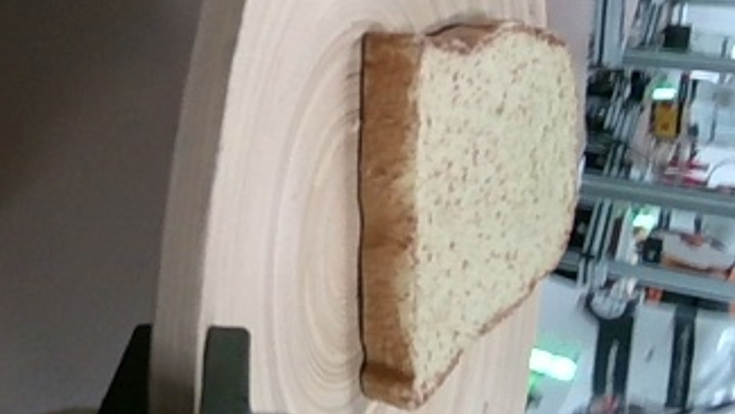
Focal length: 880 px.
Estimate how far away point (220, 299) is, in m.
0.189
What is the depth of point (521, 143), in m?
0.305
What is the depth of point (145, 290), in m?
0.342
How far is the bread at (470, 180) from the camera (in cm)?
28.8
